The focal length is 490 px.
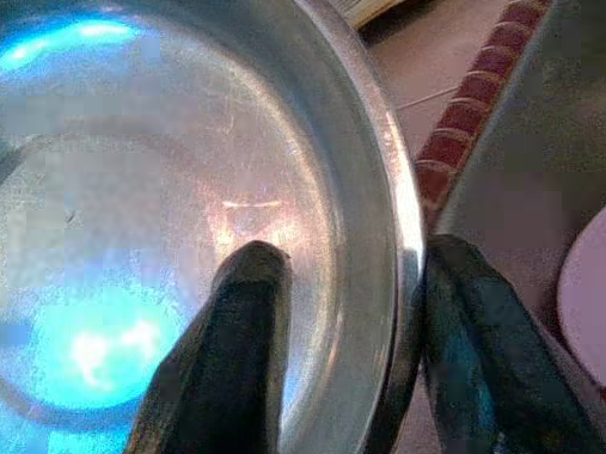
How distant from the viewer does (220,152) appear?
12.8 cm

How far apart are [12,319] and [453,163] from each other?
16.9cm

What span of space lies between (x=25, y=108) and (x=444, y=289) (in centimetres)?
13.0

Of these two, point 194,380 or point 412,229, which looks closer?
point 194,380

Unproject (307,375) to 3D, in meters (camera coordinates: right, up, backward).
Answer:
(0.001, -0.037, -0.119)

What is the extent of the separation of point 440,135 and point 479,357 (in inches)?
6.41

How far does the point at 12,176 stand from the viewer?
0.142 m

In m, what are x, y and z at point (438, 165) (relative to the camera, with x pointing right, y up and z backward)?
(0.057, 0.026, -0.202)

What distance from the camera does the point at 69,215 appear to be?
0.137 metres

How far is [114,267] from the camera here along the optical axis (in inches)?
5.18

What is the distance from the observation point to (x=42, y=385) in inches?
5.31

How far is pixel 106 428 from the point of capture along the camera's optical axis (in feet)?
0.424

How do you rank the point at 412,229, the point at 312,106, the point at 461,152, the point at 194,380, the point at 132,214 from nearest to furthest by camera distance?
the point at 194,380, the point at 412,229, the point at 312,106, the point at 132,214, the point at 461,152

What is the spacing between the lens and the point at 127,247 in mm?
132

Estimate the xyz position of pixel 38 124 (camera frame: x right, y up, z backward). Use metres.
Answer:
(-0.077, 0.030, -0.140)

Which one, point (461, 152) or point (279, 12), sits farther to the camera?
point (461, 152)

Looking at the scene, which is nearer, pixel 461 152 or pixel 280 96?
pixel 280 96

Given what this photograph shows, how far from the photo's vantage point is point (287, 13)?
0.096 metres

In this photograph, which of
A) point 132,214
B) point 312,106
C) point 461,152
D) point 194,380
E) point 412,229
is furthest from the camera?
point 461,152

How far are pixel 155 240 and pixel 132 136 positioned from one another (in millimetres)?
30

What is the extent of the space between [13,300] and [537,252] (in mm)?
205

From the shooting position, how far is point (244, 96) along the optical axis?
0.406 ft
